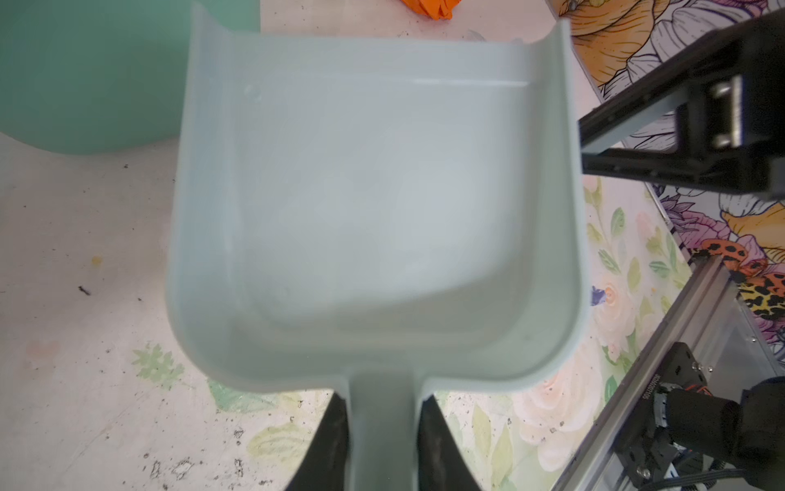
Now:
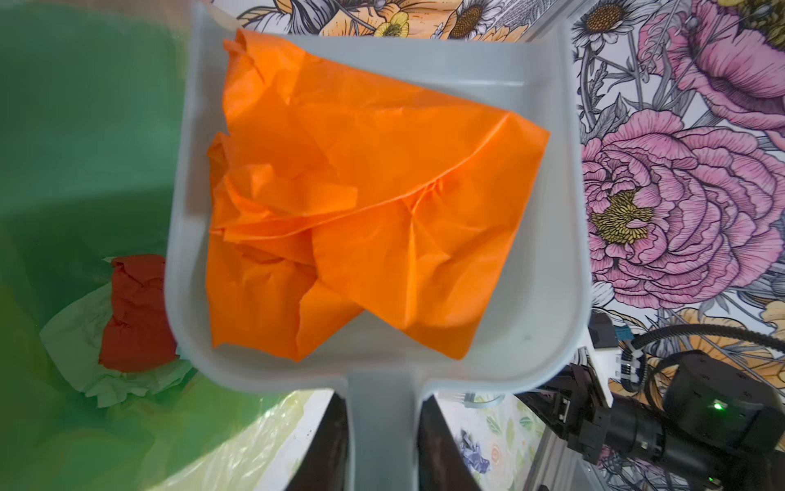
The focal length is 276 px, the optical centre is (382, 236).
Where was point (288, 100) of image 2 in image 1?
out of view
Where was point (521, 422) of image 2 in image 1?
[650, 267]
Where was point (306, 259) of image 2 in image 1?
out of view
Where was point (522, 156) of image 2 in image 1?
out of view
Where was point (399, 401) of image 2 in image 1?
moved
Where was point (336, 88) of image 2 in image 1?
out of view
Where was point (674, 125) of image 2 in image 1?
out of view
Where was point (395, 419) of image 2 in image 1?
moved
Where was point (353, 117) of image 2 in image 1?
out of view
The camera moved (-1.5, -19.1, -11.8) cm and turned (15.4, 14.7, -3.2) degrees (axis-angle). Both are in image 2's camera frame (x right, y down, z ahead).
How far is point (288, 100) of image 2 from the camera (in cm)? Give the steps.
Same point in image 1: out of view, so can't triangulate
Depth ≈ 8.2 cm
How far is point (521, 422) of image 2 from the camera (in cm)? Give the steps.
Same point in image 1: (650, 267)
Lens distortion: small, but non-square pixels can throw off triangulation
Depth ≈ 59.5 cm
